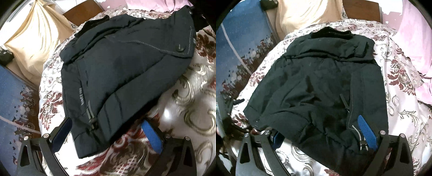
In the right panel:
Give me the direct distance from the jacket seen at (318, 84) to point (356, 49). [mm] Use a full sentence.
The jacket seen at (318, 84) and point (356, 49) are 235 mm apart.

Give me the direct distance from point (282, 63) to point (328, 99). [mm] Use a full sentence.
Point (282, 63) and point (328, 99) are 326 mm apart.

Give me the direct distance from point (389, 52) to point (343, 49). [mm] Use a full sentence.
Point (389, 52) and point (343, 49) are 264 mm apart.

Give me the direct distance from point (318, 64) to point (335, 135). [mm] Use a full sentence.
Point (318, 64) and point (335, 135) are 251 mm apart.

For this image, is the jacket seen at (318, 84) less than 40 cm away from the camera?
Yes

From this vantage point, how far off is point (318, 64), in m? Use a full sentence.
Point (318, 64) has a depth from the camera of 0.301 m.

